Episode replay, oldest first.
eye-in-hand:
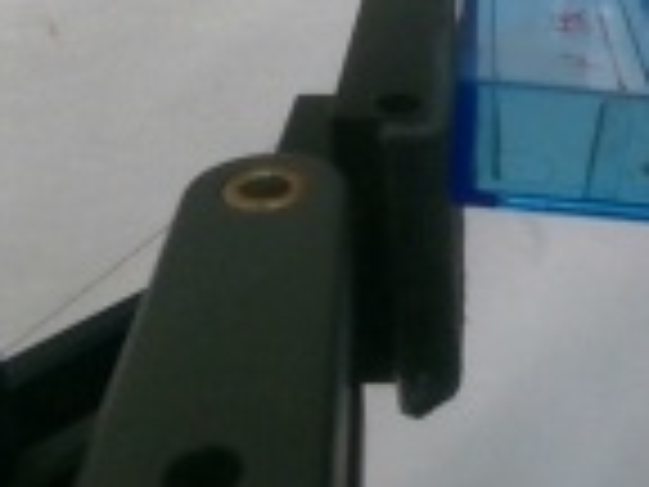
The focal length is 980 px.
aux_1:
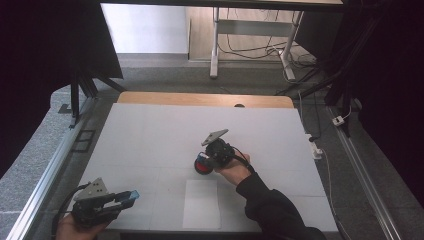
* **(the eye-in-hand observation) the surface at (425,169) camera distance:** 8.6 cm
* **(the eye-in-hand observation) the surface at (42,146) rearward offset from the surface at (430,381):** 10.2 cm
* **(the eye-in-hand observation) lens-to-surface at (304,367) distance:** 6.4 cm
